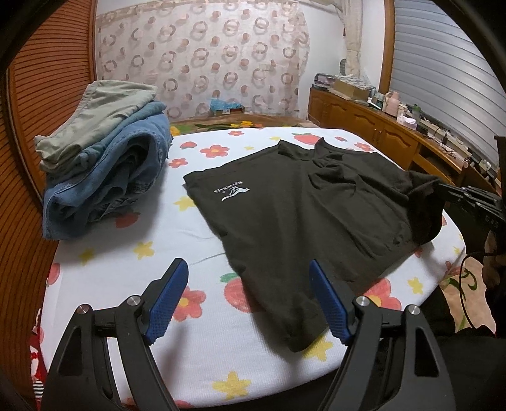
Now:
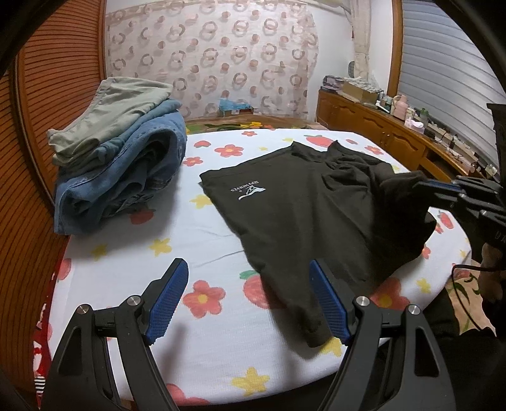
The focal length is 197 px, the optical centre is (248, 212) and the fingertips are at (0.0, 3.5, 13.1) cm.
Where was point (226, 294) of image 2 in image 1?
[207, 297]
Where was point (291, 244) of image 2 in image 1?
[273, 245]
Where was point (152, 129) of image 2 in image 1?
[132, 133]
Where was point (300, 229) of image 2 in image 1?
[283, 230]
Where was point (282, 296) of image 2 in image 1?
[261, 299]
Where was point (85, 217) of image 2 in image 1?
[72, 222]
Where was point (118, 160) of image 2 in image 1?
[99, 165]
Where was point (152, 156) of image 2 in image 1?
[134, 160]
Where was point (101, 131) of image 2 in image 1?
[83, 137]
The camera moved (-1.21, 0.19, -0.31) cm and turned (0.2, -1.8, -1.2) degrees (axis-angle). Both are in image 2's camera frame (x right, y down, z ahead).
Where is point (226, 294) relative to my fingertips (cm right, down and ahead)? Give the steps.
Same point in image 1: (207, 297)
Lens distortion: too large to triangulate
Depth: about 14.6 cm
Right of the camera: about -1.7 cm
Down from the camera: about 6.5 cm
Offset = (right, down, depth) - fingertips = (-1.7, 6.5, 14.6) - (0.0, 3.5, 13.1) = (-1.7, 3.0, 1.5) cm
Would closing now pinch that exact spot? no
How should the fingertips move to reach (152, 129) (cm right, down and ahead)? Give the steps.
Same point in image 1: (132, 133)
Lens distortion: too large to triangulate
Depth: about 15.0 cm
Right of the camera: about -8.6 cm
Down from the camera: about -7.5 cm
Offset = (right, down, depth) - fingertips = (-8.6, -7.5, 15.0) - (0.0, 3.5, 13.1) = (-8.6, -11.0, 1.9) cm
Would closing now pinch that exact spot? no
